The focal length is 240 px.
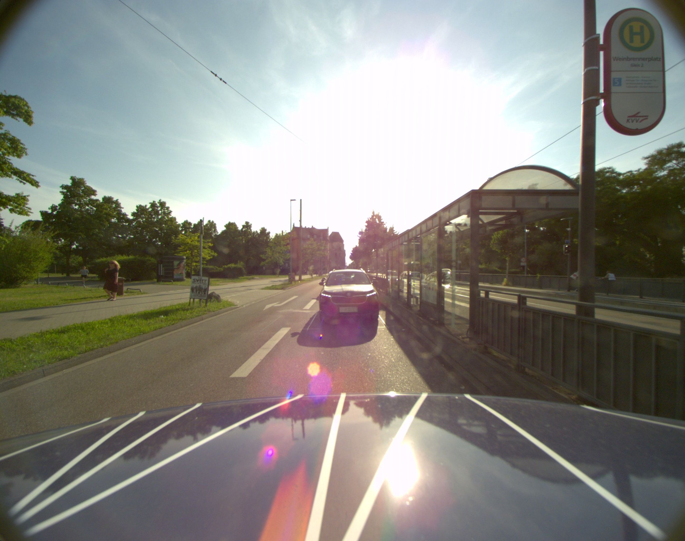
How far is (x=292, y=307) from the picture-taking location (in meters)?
10.7

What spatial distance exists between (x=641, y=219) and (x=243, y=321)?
3038cm

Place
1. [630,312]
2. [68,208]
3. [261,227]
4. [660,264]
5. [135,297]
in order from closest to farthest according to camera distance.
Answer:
[630,312]
[135,297]
[660,264]
[68,208]
[261,227]

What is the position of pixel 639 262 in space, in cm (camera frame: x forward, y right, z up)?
(2457, 3021, 103)

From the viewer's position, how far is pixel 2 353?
4402 millimetres

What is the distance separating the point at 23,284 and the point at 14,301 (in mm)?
12469

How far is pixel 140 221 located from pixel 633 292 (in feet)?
202

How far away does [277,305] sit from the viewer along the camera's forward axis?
37.4ft

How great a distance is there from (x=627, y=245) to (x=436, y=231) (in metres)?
26.4

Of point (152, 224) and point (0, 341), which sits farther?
point (152, 224)

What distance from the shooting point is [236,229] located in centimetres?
5642

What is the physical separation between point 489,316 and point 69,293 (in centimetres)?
2219

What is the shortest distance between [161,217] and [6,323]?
4397cm

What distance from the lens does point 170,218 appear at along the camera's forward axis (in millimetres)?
41812

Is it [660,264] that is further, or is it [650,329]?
[660,264]

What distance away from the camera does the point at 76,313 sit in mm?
8199

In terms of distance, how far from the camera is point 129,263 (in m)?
25.0

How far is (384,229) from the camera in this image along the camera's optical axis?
61.9ft

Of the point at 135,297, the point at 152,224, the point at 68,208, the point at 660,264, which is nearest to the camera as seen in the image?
the point at 135,297

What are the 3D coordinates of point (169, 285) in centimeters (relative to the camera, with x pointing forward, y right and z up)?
(2063, -1499, -103)

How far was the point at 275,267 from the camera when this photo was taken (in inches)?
2644

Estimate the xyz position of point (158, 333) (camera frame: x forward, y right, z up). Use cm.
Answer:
(609, -469, -152)
